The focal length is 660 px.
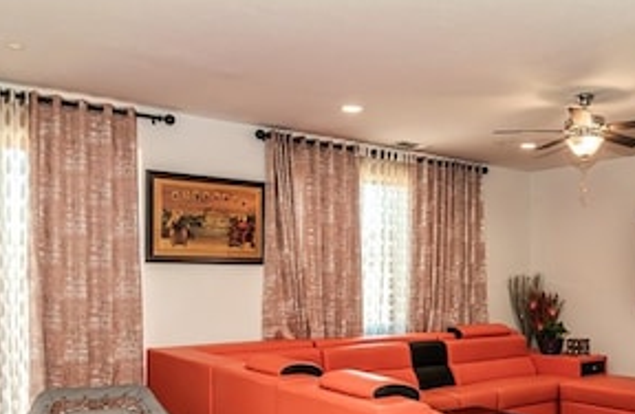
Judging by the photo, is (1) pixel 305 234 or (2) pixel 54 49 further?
(1) pixel 305 234

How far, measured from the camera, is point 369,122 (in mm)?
5422

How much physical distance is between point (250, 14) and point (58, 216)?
2258mm

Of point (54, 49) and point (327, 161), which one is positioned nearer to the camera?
point (54, 49)

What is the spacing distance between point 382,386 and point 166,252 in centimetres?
290

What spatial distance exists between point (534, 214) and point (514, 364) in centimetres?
214

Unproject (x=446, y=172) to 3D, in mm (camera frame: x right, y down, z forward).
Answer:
(1347, -340, 6778)

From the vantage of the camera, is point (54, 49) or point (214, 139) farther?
point (214, 139)

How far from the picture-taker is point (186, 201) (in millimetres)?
5353

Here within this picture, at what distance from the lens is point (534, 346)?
6.97 meters

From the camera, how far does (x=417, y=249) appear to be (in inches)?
255

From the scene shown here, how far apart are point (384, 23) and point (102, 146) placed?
2.53 meters

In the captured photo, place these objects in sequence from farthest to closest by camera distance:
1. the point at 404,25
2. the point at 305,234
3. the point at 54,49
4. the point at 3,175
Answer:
the point at 305,234
the point at 3,175
the point at 54,49
the point at 404,25

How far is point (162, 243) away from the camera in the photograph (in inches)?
206

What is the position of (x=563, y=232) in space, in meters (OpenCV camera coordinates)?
(2.79, 0.28, 7.18)

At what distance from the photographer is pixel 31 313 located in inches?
184

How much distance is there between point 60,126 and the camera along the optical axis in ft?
16.2

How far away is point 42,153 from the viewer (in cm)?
485

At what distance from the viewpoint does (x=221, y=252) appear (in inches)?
215

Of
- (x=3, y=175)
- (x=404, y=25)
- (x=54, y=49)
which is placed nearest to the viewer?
(x=404, y=25)

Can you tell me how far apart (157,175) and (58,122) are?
737 mm

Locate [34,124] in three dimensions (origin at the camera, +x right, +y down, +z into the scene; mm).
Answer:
(-1836, -510, 4854)

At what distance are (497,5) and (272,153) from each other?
293 cm
